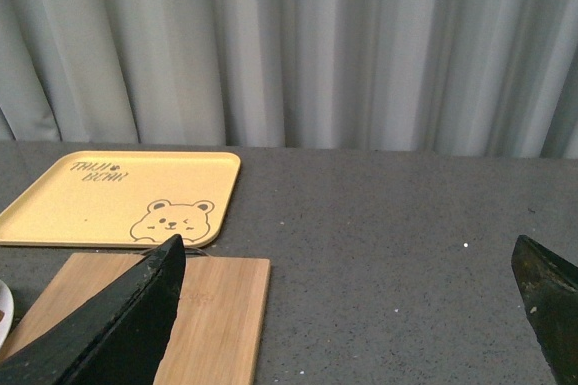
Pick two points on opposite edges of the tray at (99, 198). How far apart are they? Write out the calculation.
Actual span ≈ 31.2 cm
Edges: (19, 197), (228, 200)
Span in pixels = √((228 − 19)² + (200 − 197)²) = 209 px
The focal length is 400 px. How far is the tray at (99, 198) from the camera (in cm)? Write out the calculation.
Distance = focal length × actual span ÷ span in pixels = 400 × 31.2 ÷ 209 = 59.7 cm
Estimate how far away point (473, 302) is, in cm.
42.7
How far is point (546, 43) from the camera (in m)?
0.628
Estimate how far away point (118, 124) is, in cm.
72.9
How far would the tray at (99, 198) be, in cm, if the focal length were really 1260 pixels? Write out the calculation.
Distance = focal length × actual span ÷ span in pixels = 1260 × 31.2 ÷ 209 = 188.1 cm
